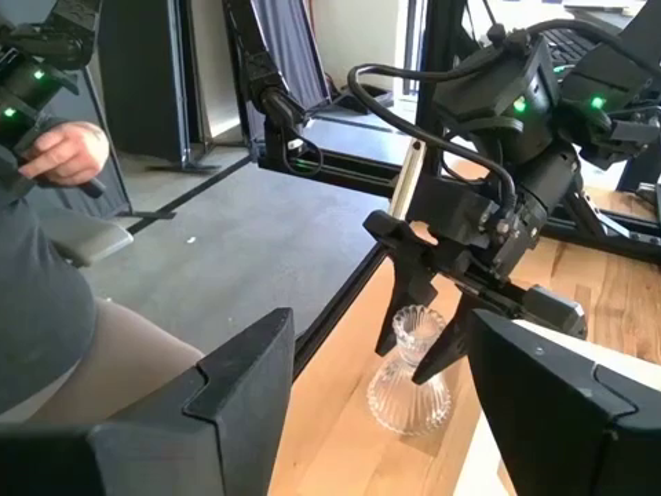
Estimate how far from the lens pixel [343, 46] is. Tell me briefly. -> From where the picture was taken, pixel [343, 46] is about 130.9in away.
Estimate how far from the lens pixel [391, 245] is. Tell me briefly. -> From where the picture was taken, pixel [391, 245] is about 13.8in away.
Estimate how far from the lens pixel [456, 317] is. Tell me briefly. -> From where the picture was taken, pixel [456, 317] is about 12.1in away.
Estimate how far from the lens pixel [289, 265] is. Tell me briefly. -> From where the picture was taken, pixel [289, 265] is about 72.9in away.
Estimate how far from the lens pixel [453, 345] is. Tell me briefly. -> From where the picture was taken, pixel [453, 345] is about 12.4in away.
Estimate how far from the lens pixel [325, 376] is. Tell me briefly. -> From where the picture was taken, pixel [325, 376] is about 15.5in away.
